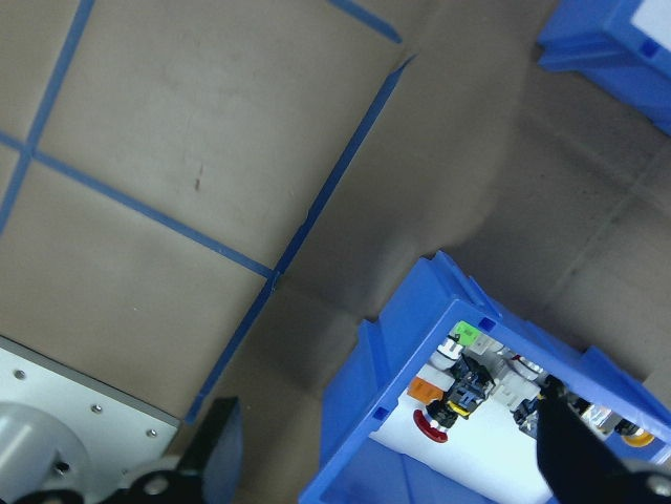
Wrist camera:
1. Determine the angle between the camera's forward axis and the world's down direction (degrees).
17
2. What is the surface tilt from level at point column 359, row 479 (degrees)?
87
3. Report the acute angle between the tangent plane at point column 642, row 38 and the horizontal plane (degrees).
6
